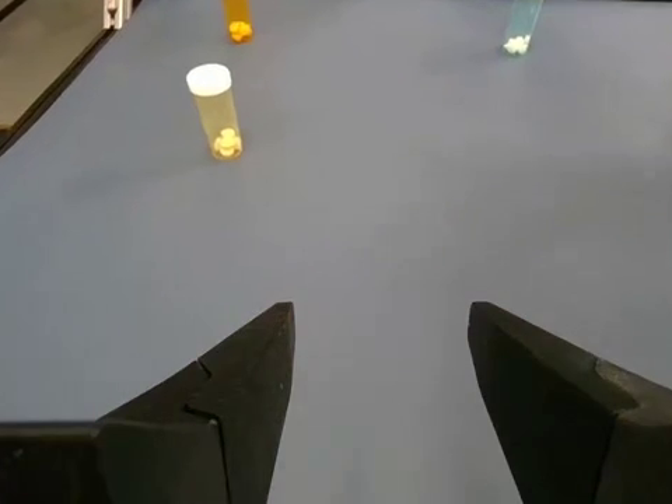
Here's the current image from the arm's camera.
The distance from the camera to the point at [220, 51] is 43 cm.
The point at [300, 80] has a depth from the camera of 39 cm.
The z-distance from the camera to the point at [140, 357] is 23 cm.
